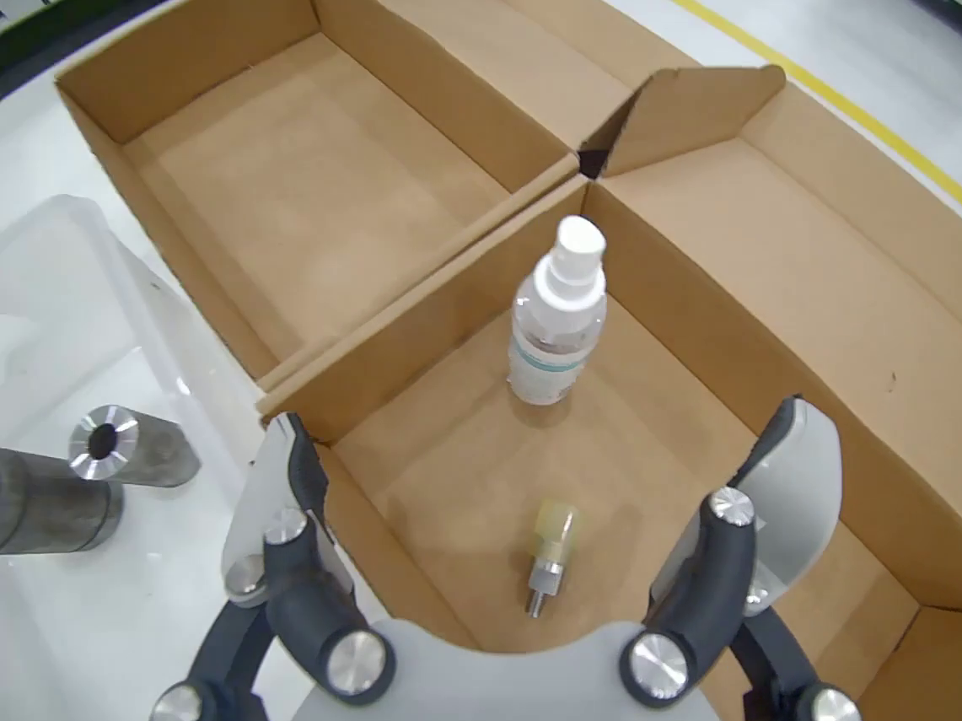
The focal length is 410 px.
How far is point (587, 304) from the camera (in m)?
0.15
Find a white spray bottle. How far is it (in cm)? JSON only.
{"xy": [559, 324], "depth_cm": 15.6}
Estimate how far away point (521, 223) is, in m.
0.22
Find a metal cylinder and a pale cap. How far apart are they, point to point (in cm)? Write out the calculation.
Metal cylinder: at (110, 445), depth: about 19.5 cm
Pale cap: at (552, 551), depth: about 21.4 cm
Difference in the image plane: about 23.3 cm
Depth difference = 21.4 - 19.5 = 1.9 cm
Straight-line distance = sqrt(difference in the image plane^2 + depth difference^2) = sqrt(23.3^2 + 1.9^2) = 23.4 cm
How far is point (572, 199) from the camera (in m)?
0.23
